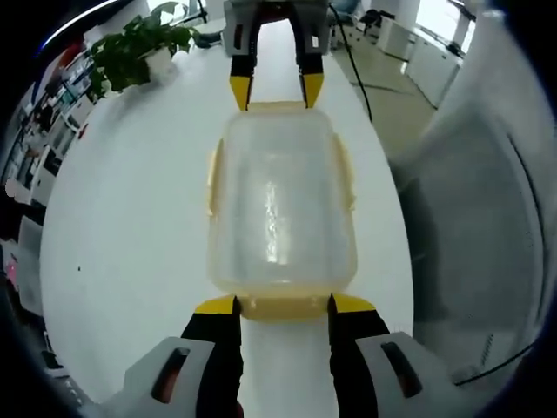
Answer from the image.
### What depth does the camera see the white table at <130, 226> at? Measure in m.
0.219 metres

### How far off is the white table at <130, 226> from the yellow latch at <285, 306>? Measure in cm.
26.6 centimetres

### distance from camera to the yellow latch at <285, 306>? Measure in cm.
12.0 centimetres

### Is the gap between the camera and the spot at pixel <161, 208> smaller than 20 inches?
Yes

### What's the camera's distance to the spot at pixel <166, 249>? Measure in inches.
8.1 inches

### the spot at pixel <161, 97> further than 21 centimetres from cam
Yes

